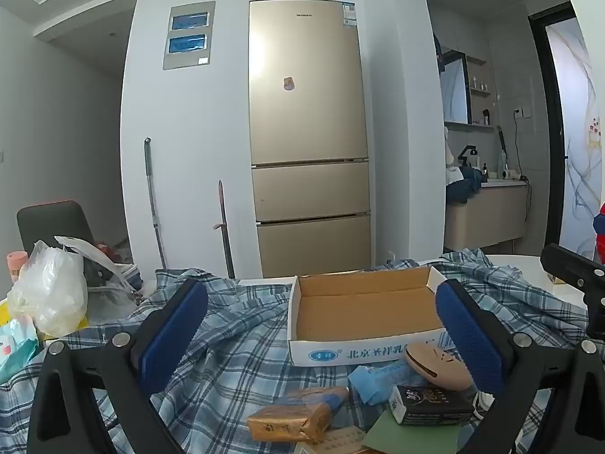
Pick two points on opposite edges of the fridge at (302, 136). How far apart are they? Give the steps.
Actual span ≈ 51.3 cm
Edge pixels: (251, 139), (366, 134)
Span in pixels = sqrt((366 - 251)^2 + (139 - 134)^2) = 115 px
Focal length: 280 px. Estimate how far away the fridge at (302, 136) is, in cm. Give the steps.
Distance = focal length * actual span / span in pixels = 280 * 51.3 / 115 = 124.9 cm
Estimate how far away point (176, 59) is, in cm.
142.3
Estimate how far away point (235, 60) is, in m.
1.510
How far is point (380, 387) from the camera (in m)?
0.199
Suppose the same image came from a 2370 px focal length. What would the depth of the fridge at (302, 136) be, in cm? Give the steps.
Distance = focal length * actual span / span in pixels = 2370 * 51.3 / 115 = 1057.2 cm
